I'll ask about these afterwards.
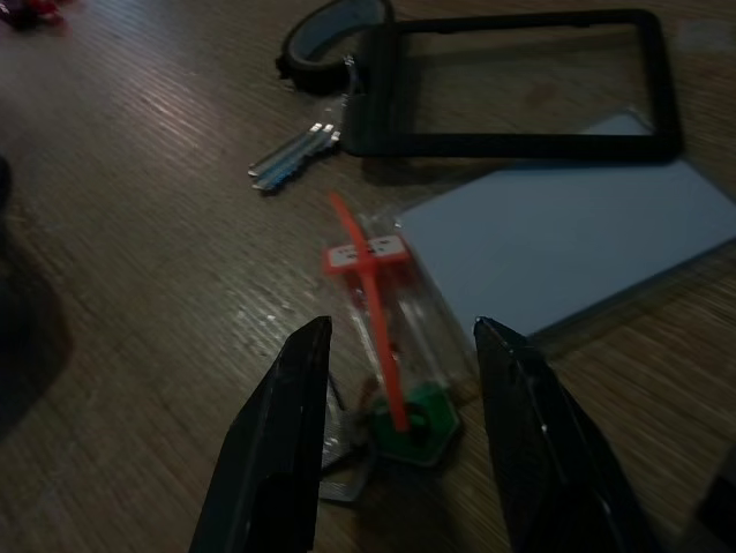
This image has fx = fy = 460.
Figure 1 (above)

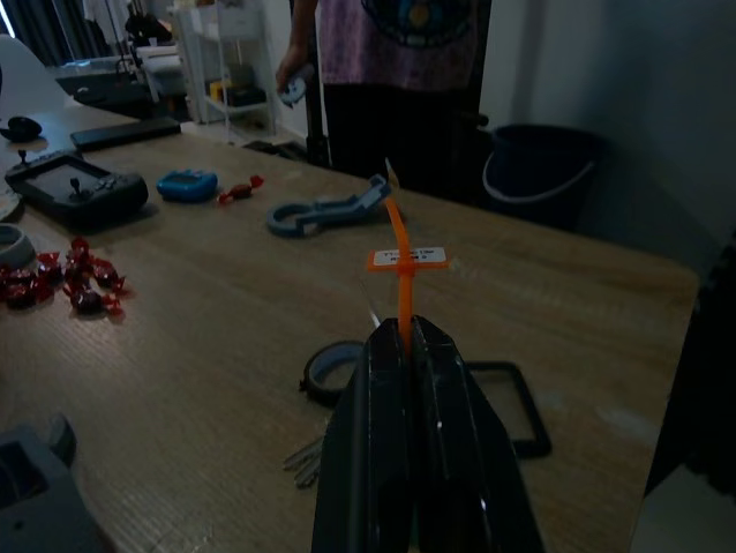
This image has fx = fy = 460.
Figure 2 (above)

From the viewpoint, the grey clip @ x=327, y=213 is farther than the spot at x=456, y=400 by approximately 44.0 cm.
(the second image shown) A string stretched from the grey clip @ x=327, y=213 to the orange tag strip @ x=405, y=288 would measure 40.0 cm.
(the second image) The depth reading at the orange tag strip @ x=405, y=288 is 12.5 cm.
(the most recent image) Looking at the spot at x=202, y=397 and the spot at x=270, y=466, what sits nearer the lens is the spot at x=270, y=466.
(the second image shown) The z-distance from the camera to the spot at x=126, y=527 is 24.0 cm.
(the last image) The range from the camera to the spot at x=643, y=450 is 26.7 cm.
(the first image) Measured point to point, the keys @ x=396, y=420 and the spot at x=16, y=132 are 25.6 cm apart.
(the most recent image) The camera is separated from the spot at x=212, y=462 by 27.1 cm.
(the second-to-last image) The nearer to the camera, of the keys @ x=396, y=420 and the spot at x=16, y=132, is the keys @ x=396, y=420.
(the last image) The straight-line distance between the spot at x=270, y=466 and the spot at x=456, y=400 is 22.3 cm.
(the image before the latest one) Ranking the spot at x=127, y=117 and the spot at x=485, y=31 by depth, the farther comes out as the spot at x=127, y=117.
